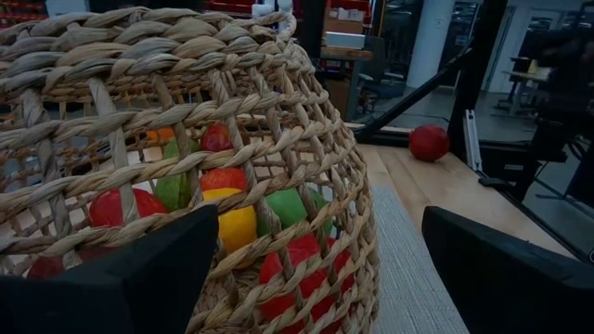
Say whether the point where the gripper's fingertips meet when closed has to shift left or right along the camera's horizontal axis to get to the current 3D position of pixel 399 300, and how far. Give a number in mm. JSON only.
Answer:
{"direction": "right", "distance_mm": 90}

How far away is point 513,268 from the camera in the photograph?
2.72 inches

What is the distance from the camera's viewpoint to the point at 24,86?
98 mm

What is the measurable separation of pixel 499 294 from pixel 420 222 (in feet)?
1.273

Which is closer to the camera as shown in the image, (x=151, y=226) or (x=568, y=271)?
(x=568, y=271)

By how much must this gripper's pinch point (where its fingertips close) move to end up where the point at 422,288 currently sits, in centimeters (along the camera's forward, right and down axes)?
(20.7, 12.1, 10.6)

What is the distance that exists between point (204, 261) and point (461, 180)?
0.618 metres

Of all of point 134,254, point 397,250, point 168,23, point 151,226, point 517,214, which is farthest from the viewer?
point 517,214

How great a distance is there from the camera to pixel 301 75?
5.56 inches

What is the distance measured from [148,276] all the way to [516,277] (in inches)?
3.24

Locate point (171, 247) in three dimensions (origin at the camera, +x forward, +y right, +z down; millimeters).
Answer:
(73, -31, 19)

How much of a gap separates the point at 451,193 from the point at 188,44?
539 millimetres

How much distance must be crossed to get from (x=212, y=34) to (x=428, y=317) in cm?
29.8

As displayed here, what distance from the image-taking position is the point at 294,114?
0.134 metres

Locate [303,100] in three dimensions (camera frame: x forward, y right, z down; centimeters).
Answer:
(13.3, 0.2, -3.1)

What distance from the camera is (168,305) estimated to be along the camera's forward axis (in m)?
0.073

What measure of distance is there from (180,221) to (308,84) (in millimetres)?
91

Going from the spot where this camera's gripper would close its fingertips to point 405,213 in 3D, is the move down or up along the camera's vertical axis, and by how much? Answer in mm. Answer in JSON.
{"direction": "down", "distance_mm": 47}

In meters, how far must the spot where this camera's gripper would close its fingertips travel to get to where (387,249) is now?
0.291

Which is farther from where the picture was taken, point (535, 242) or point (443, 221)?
point (535, 242)

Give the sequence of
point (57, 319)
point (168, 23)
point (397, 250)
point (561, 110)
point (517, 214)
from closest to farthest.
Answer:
point (57, 319) → point (168, 23) → point (397, 250) → point (517, 214) → point (561, 110)

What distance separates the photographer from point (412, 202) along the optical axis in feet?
1.603

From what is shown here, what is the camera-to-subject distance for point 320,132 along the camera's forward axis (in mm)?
132

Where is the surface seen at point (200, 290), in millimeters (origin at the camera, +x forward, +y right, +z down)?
(91, -30, 37)

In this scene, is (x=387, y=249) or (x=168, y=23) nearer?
(x=168, y=23)

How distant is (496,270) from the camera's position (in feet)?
0.243

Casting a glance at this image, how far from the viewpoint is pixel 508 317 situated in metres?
0.071
